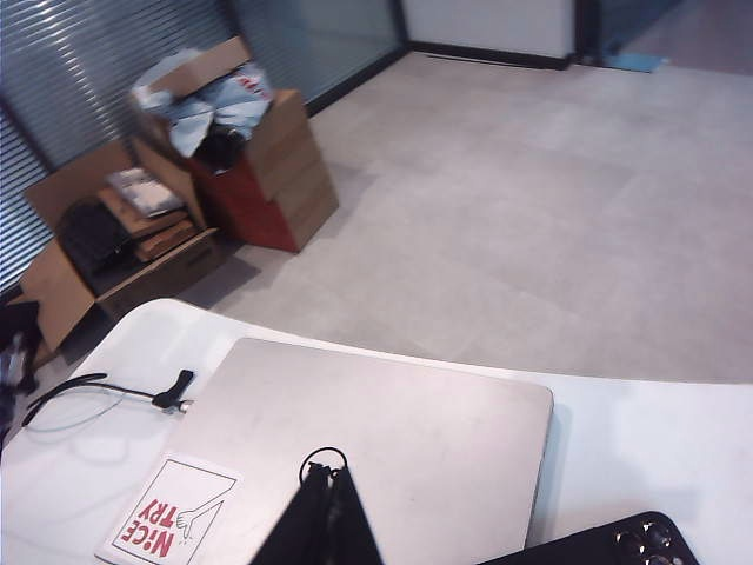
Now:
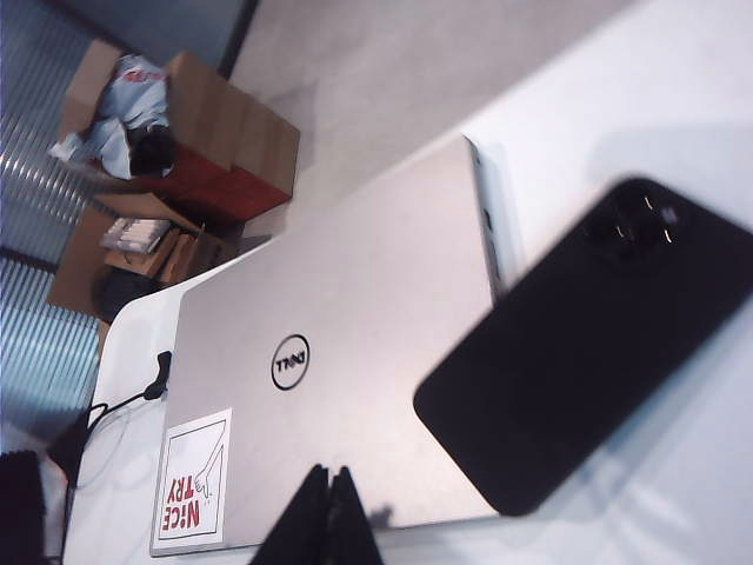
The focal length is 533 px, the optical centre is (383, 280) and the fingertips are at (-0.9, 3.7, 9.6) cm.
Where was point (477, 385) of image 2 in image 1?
out of view
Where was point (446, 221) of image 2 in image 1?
[510, 448]
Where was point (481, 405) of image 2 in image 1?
out of view
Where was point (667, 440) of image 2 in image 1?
out of view
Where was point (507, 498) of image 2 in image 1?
out of view
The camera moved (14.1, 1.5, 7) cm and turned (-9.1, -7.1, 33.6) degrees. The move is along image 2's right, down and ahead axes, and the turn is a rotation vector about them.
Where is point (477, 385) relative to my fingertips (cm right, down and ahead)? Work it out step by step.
In image 1: out of view, so can't triangulate
Depth by eye ≈ 26.2 cm
Right of the camera = (x - centre x) · depth / focal length = (477 - 383) · 26.2 / 533 = 4.6 cm
Down from the camera = (y - centre y) · depth / focal length = (385 - 280) · 26.2 / 533 = 5.2 cm
Offset = (right, down, depth) - fingertips = (4.6, 5.2, 26.2) - (-0.9, 3.7, 9.6) = (5.5, 1.5, 16.6) cm
Would closing now pinch that exact spot? no
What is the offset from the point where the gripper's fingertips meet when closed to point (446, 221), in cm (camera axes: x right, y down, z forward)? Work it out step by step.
In image 1: (510, 448)
Lens distortion: small
With the camera's turn undone = (510, 448) rotated by (9.1, 7.1, -33.6) degrees = (625, 251)
Shift in x = 625 - 446 = 179 px
Pixels from centre = 625 - 383 = 242 px
Depth = (focal length · move right - pixels from centre · move ahead) / shift = (533 · 14.1 - 242 · 7) / 179 = (7515.3 - 1694) / 179 = 5821.3 / 179 = 32.5 cm
Right of the camera = (x - centre x) · depth / focal length = (446 - 383) · 32.5 / 533 = 3.8 cm
Down from the camera = (y - centre y) · depth / focal length = (221 - 280) · 32.5 / 533 = -3.6 cm
Offset = (right, down, depth) - fingertips = (3.8, -3.6, 32.5) - (-0.9, 3.7, 9.6) = (4.7, -7.3, 22.9) cm
Would closing now pinch that exact spot? no
